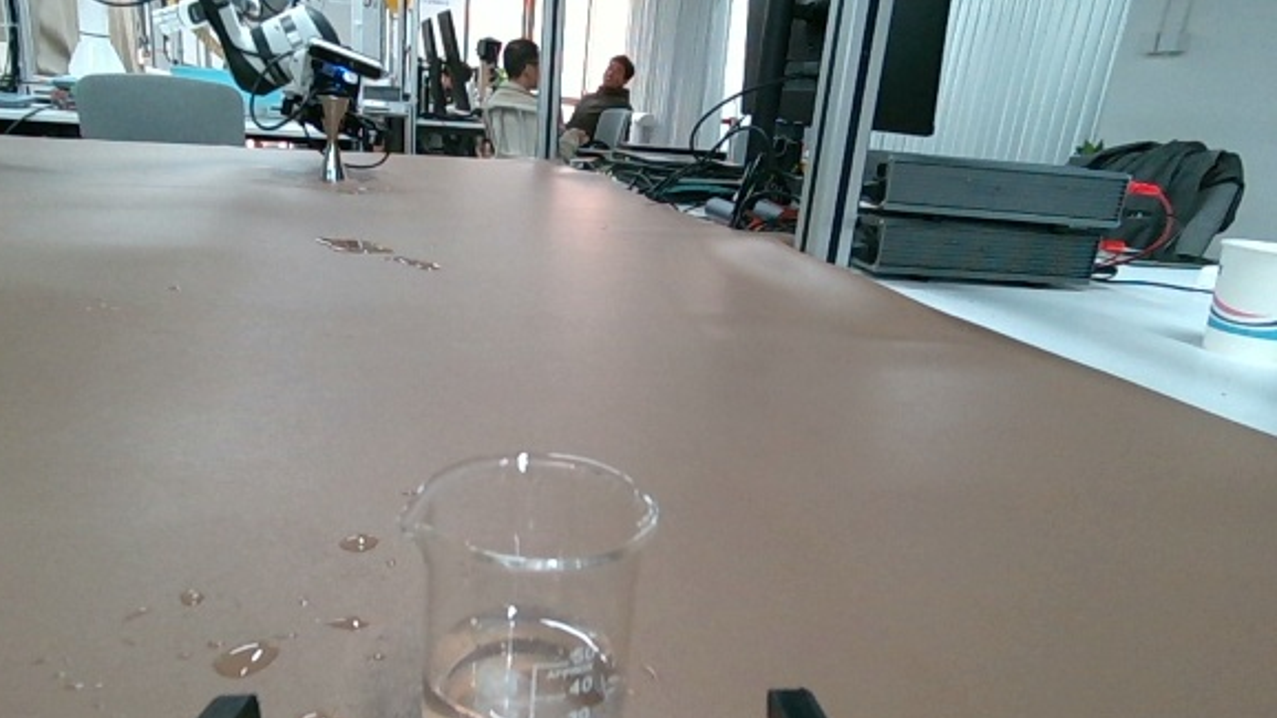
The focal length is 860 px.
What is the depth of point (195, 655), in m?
0.217
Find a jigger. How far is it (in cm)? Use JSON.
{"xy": [336, 104], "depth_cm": 120.8}
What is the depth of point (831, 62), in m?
0.761
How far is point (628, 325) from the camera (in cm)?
55.8
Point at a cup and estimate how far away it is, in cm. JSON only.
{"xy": [493, 663], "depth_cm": 17.1}
